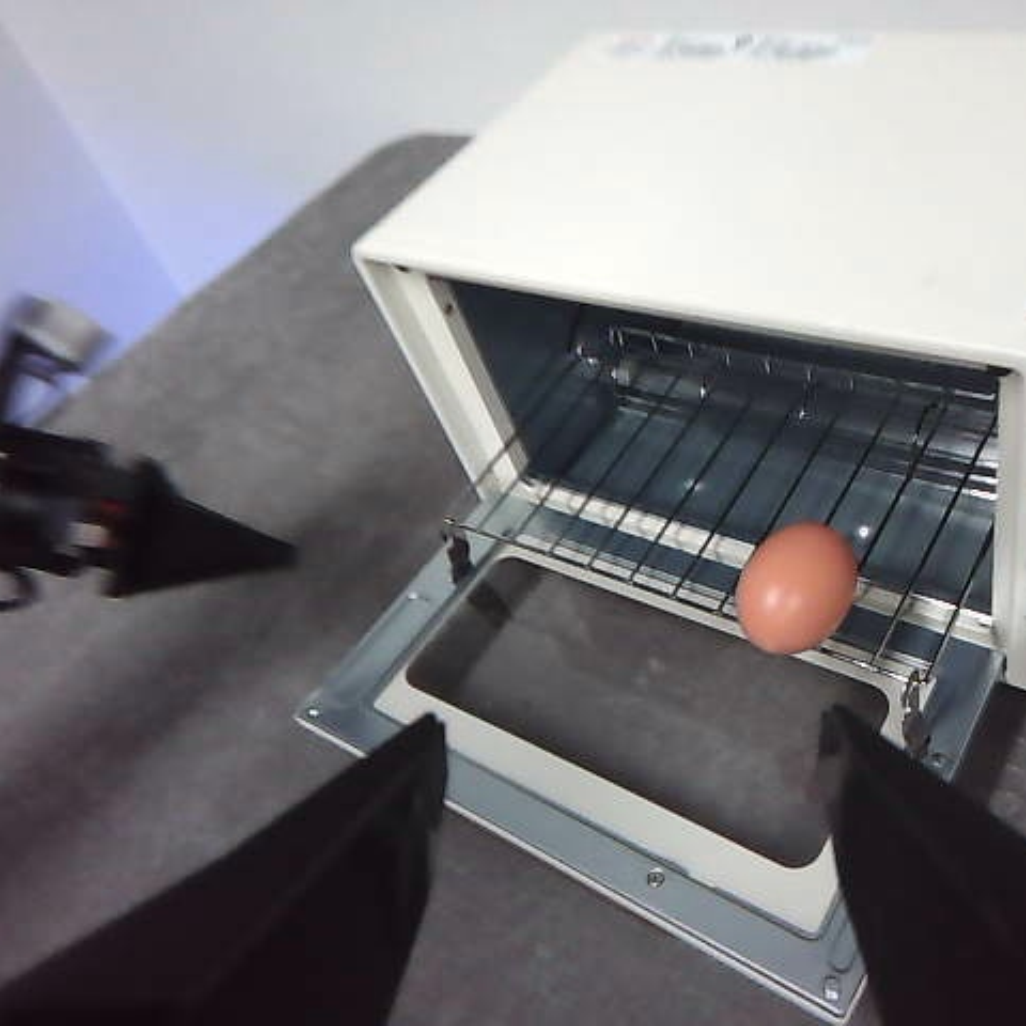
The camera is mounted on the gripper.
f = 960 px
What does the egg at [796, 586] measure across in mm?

43 millimeters.

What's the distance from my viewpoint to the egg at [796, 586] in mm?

370 millimeters.

